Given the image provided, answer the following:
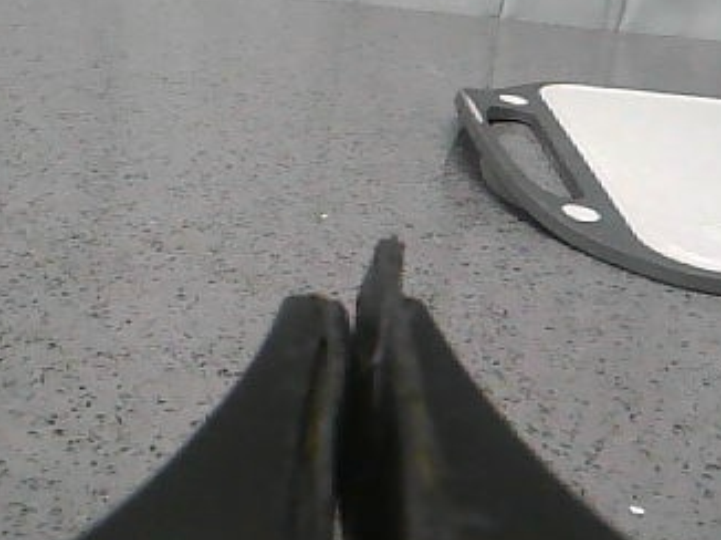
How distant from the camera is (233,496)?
0.081m

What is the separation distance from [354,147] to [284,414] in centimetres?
40.8

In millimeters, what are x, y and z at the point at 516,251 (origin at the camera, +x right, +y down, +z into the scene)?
(59, -7, 414)

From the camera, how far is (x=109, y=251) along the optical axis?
37.4 cm

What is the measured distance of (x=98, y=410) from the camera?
0.959ft

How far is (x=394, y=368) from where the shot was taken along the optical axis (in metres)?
0.107

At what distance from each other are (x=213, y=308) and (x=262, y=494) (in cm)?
26.8

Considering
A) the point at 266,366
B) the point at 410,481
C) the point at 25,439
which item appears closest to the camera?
the point at 410,481

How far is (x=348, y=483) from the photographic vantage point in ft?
0.376

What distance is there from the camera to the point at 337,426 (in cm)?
10.9

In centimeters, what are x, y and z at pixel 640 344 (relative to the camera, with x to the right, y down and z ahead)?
(9.2, 2.4, 36.2)

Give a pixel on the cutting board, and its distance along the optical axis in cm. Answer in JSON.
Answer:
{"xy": [719, 189], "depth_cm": 48.7}

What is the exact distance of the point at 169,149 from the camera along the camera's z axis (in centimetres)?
46.7

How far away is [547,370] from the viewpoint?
0.339 meters

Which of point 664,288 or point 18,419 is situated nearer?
point 18,419

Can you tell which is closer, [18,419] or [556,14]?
[18,419]

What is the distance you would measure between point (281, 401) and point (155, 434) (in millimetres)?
195

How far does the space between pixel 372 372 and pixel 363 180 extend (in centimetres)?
35.2
